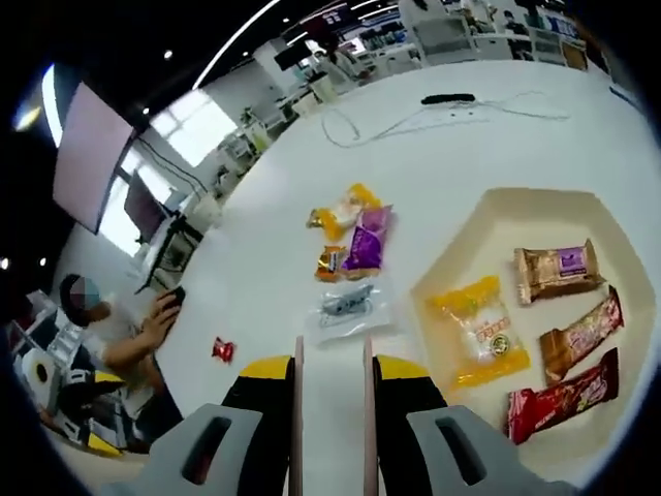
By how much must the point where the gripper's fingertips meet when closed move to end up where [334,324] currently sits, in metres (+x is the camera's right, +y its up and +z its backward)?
(-0.011, -0.023, -0.111)

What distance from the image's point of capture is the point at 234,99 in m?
3.633

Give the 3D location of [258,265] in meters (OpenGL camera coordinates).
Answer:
(-0.127, -0.016, -0.355)

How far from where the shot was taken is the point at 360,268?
27.7 centimetres

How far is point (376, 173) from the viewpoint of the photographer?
1.583 feet

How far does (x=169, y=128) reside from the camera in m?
2.897

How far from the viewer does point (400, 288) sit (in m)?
0.248

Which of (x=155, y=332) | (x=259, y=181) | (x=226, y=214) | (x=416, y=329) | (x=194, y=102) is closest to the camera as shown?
(x=416, y=329)

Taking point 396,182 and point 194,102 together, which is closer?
point 396,182

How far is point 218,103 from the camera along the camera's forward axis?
3430 mm

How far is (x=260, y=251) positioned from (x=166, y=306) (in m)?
0.238

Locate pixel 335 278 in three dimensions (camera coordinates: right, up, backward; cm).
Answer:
(0.2, -3.0, -28.3)

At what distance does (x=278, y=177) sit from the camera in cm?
65.4

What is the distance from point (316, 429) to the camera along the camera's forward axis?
0.158 metres

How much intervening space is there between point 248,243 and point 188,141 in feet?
15.187

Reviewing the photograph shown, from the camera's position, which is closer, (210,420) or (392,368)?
(210,420)

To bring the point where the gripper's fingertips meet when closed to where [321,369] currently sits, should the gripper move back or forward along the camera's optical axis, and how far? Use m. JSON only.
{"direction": "forward", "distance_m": 0.076}

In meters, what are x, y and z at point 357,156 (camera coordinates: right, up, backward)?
(0.071, 0.291, -0.595)

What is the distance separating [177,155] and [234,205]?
431.0 centimetres

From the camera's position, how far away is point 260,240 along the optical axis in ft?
1.344

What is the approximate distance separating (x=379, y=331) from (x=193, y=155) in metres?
4.844

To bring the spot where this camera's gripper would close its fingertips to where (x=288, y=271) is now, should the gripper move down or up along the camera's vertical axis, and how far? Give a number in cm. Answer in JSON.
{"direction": "up", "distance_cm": 3.2}

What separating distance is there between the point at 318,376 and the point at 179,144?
16.111 ft

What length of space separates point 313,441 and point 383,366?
0.462 feet

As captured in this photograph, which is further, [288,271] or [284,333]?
[288,271]

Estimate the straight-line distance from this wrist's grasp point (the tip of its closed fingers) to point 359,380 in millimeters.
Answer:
89

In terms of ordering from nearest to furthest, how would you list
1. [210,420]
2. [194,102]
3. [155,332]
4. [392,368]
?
[210,420]
[392,368]
[155,332]
[194,102]
